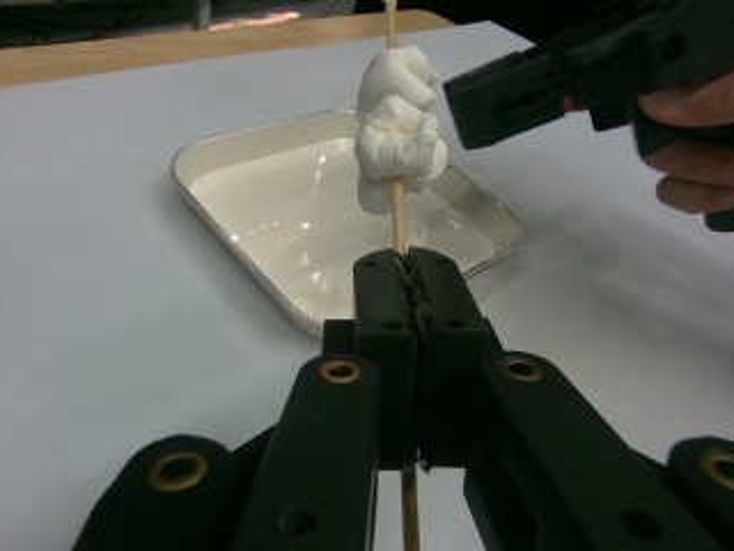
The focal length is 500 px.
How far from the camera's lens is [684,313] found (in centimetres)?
28.5

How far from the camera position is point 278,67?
39.8 cm

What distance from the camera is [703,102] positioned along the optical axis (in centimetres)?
19.0

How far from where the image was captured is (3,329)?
18.9cm

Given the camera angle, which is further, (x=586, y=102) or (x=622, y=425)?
(x=622, y=425)

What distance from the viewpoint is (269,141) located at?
0.985 feet

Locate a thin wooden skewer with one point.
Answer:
[395, 212]

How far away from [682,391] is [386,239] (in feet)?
0.535

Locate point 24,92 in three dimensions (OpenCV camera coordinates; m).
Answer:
(-0.214, -0.114, 0.303)

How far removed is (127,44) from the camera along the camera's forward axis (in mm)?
418

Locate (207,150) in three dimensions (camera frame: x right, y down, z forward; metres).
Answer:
(-0.089, -0.070, 0.274)

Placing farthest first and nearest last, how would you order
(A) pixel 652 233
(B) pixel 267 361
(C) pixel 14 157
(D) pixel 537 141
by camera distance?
1. (D) pixel 537 141
2. (A) pixel 652 233
3. (C) pixel 14 157
4. (B) pixel 267 361

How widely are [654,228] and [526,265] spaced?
0.122 m

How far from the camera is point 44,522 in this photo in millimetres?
148

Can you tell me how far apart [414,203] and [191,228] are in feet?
0.424

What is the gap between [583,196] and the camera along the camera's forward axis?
0.353m

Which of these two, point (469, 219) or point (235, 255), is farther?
point (469, 219)

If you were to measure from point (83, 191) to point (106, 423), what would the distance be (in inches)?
5.34
